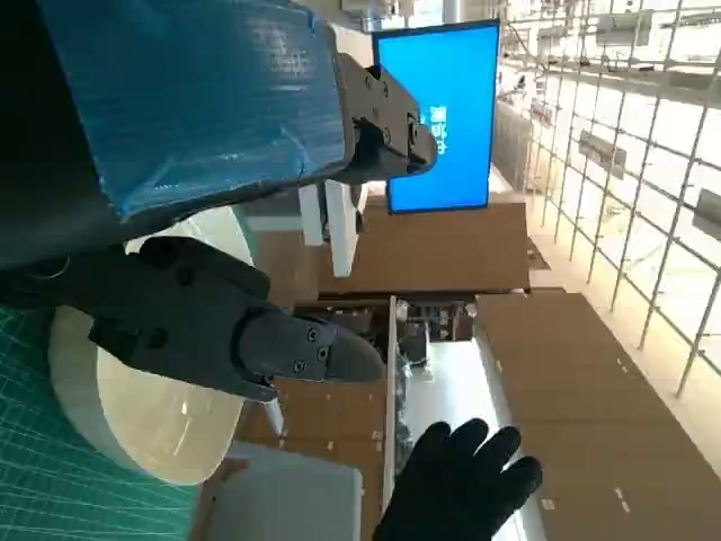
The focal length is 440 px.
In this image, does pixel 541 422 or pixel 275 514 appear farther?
pixel 541 422

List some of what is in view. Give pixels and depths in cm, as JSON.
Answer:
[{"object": "plate", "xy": [148, 411], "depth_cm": 35.9}]

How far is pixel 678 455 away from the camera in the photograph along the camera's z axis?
206.3cm

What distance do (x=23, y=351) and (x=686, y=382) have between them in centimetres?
350.4

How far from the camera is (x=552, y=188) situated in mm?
4588

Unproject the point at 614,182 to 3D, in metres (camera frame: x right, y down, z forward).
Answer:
(2.232, -0.798, 3.828)

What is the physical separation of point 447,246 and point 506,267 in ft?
1.622

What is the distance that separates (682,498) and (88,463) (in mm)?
2393

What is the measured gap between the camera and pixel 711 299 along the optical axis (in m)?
2.832

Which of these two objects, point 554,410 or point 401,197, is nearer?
point 401,197

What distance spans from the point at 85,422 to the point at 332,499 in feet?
2.921

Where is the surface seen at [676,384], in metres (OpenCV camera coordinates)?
(2.043, 0.717, 2.813)

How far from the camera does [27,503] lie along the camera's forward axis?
0.245m

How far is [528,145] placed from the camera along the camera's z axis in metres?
4.665

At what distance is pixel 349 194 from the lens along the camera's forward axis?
1.453 metres

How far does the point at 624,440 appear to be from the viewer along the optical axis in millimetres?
2149

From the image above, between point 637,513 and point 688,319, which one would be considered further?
point 688,319

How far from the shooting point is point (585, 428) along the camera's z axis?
222.0 cm
